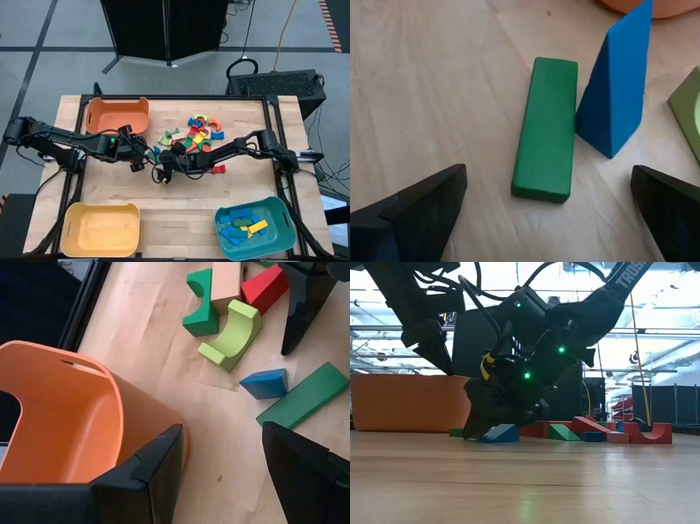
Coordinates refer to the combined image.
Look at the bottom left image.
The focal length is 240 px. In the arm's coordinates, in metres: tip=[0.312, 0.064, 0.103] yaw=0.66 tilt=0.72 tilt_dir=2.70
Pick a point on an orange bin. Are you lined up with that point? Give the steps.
Orange bin: pixel (66, 422)
Spot straight below the gripper: (258, 449)
Gap right in the picture ≈ -0.221 m
Gap up in the picture ≈ 0.035 m
Picture right, in the arm's axes = (cos(yaw), sin(yaw)) = (cos(0.66), sin(0.66)) = (0.790, 0.613)
Picture up, in the arm's axes = (-sin(yaw), cos(yaw)) = (-0.613, 0.790)
Move = gap right * picture right + gap up * picture up = -0.221 * (0.790, 0.613) + 0.035 * (-0.613, 0.790) = (-0.196, -0.108) m
New position = tip + move = (0.312, 0.064) + (-0.196, -0.108) = (0.116, -0.044) m
Length of the move = sqrt((-0.196)^2 + (-0.108)^2) = 0.224 m
Lined up (within 0.02 m)? 0.224 >= 0.02, so no
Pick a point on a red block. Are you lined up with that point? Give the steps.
Red block: pixel (262, 287)
Spot straight below the gripper: (258, 449)
Gap right in the picture ≈ 0.019 m
Gap up in the picture ≈ 0.141 m
Picture right, in the arm's axes = (cos(yaw), sin(yaw)) = (cos(0.66), sin(0.66)) = (0.790, 0.613)
Picture up, in the arm's axes = (-sin(yaw), cos(yaw)) = (-0.613, 0.790)
Move = gap right * picture right + gap up * picture up = 0.019 * (0.790, 0.613) + 0.141 * (-0.613, 0.790) = (-0.071, 0.123) m
New position = tip + move = (0.312, 0.064) + (-0.071, 0.123) = (0.241, 0.187) m
Length of the move = sqrt((-0.071)^2 + 0.123^2) = 0.142 m
Lined up (within 0.02 m)? 0.142 >= 0.02, so no
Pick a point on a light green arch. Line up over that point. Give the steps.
Light green arch: pixel (233, 334)
Spot straight below the gripper: (258, 449)
Gap right in the picture ≈ -0.014 m
Gap up in the picture ≈ 0.111 m
Picture right, in the arm's axes = (cos(yaw), sin(yaw)) = (cos(0.66), sin(0.66)) = (0.790, 0.613)
Picture up, in the arm's axes = (-sin(yaw), cos(yaw)) = (-0.613, 0.790)
Move = gap right * picture right + gap up * picture up = -0.014 * (0.790, 0.613) + 0.111 * (-0.613, 0.790) = (-0.079, 0.079) m
New position = tip + move = (0.312, 0.064) + (-0.079, 0.079) = (0.233, 0.143) m
Length of the move = sqrt((-0.079)^2 + 0.079^2) = 0.112 m
Lined up before moving (within 0.02 m)? 0.112 >= 0.02, so no
